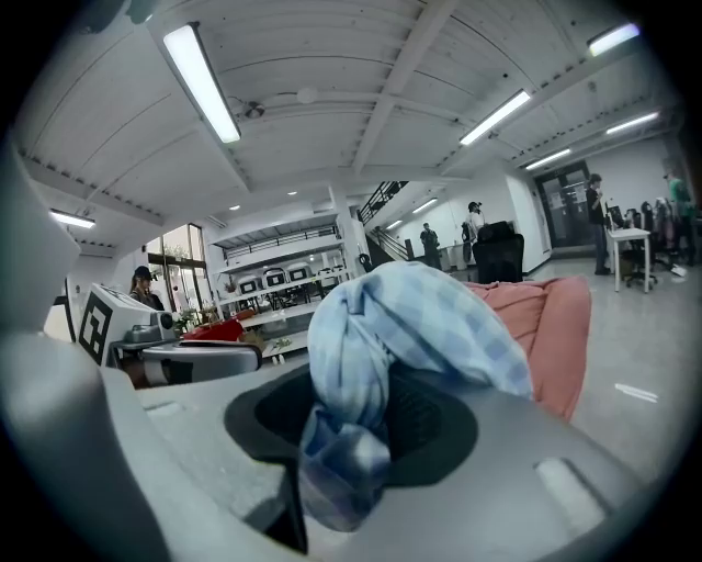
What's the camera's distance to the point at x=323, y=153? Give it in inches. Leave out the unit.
88.5
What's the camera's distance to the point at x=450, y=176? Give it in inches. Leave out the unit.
132.3
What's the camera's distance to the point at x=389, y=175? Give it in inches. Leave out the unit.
118.6
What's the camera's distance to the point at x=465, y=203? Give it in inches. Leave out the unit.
148.3
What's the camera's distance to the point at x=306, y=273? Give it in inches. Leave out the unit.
89.5
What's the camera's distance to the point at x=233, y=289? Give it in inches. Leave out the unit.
83.0
